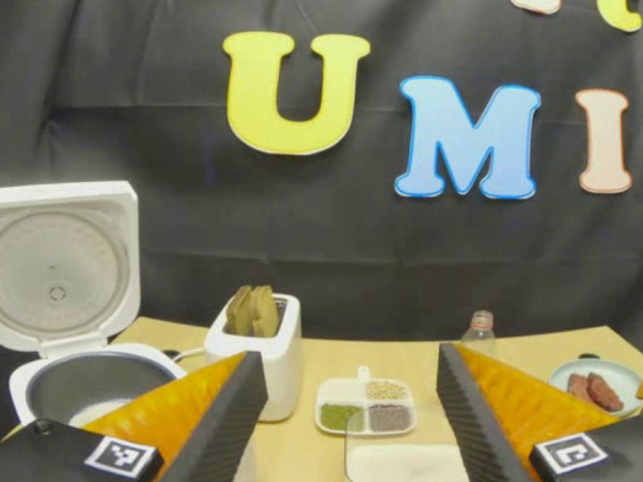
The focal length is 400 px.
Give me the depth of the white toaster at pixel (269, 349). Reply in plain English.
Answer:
Its depth is about 59 centimeters.
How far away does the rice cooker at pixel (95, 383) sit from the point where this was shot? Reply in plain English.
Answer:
Maybe 50 centimeters.
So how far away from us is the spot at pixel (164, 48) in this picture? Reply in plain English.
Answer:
Depth: 84 centimeters.
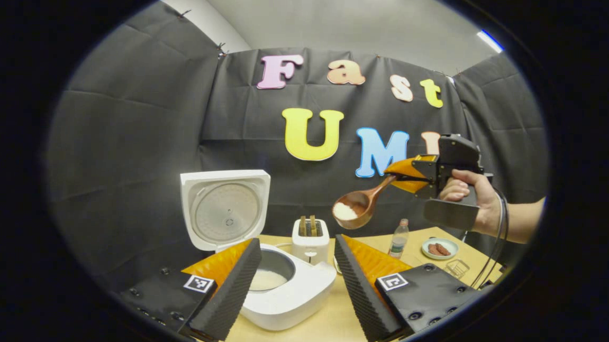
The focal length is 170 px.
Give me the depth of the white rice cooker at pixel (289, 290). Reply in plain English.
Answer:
Its depth is about 27 centimeters.
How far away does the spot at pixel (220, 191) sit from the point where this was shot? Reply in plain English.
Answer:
Maybe 37 centimeters.
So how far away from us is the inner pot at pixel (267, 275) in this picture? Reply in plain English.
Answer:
Depth: 45 centimeters.
